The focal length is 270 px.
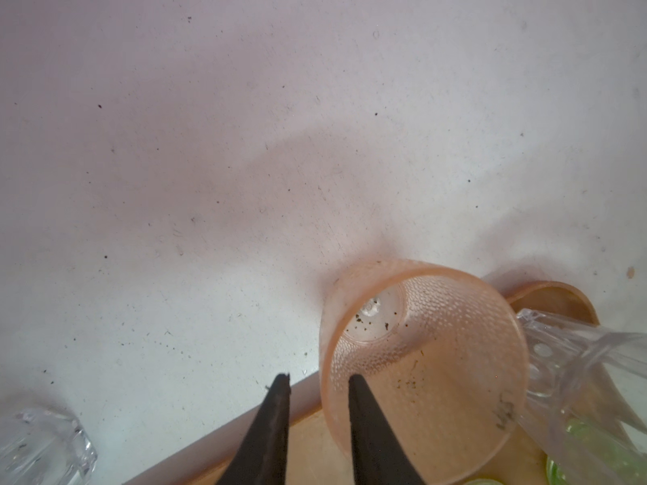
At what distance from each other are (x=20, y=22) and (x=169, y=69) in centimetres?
7.5

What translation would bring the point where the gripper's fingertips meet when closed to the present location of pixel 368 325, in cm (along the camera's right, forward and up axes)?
(3.0, 7.6, 0.1)

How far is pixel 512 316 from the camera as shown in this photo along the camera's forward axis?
0.10 meters

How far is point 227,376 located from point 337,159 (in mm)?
137

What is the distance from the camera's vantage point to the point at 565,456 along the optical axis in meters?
0.12

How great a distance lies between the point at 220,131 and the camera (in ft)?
0.49

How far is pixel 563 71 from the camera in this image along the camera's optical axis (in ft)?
0.55

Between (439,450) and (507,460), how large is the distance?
0.438 feet

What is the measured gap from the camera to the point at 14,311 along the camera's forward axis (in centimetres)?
14.7

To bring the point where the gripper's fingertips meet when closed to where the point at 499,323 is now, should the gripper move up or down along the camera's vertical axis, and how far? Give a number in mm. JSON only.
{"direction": "up", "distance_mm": 22}

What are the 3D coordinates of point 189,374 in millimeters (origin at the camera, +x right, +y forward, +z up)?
(-80, 161, -73)

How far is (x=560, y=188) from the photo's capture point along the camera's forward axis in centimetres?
17.3

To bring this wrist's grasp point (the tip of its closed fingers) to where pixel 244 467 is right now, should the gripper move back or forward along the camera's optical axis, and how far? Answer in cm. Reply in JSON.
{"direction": "back", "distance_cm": 3.5}

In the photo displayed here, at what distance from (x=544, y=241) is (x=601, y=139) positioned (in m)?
0.07

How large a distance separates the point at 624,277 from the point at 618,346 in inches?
3.90

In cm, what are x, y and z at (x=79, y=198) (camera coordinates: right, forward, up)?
(-13.3, 14.5, 2.2)

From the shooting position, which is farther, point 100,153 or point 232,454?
point 232,454

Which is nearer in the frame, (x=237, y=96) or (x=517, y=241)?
(x=237, y=96)

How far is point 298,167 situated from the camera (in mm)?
155

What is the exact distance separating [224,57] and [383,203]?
0.12m

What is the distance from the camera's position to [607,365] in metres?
0.12

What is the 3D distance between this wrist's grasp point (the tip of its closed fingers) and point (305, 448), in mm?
106

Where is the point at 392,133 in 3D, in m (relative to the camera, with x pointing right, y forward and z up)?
(0.040, 0.159, 0.060)

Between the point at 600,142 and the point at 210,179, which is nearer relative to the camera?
the point at 210,179

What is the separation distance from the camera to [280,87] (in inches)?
5.91
